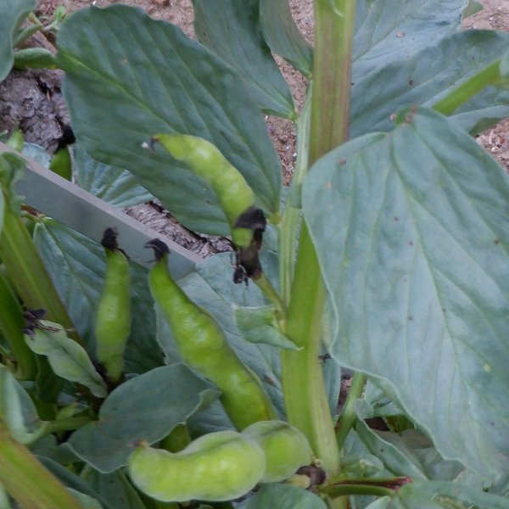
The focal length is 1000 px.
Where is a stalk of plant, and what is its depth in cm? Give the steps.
Location: (30, 273)
Endpoints: (5, 205), (80, 343)
Span in the image = sqrt((80 - 5)**2 + (343 - 205)**2) = 157 px
Real span ~ 6.3 cm
Depth = focal length * real span / span in the image = 1000 * 6.3 / 157 = 40.1 cm
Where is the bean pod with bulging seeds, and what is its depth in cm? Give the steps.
Location: (207, 347)
Endpoints: (146, 245), (258, 420)
Span in the image = sqrt((258 - 146)**2 + (420 - 245)**2) = 208 px
Real span ~ 7.7 cm
Depth = focal length * real span / span in the image = 1000 * 7.7 / 208 = 37.0 cm
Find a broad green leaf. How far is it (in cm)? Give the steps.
Location: (166, 100)
Endpoints: (66, 19), (276, 210)
Span in the image = sqrt((276 - 66)**2 + (210 - 19)**2) = 284 px
Real span ~ 11.0 cm
Depth = focal length * real span / span in the image = 1000 * 11.0 / 284 = 38.7 cm
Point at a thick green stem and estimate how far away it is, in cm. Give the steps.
Location: (305, 360)
Endpoints: (302, 226), (329, 475)
Span in the image = sqrt((329 - 302)**2 + (475 - 226)**2) = 250 px
Real span ~ 9.1 cm
Depth = focal length * real span / span in the image = 1000 * 9.1 / 250 = 36.4 cm
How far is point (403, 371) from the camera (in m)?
0.30
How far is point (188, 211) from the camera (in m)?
0.41
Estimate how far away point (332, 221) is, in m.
0.29
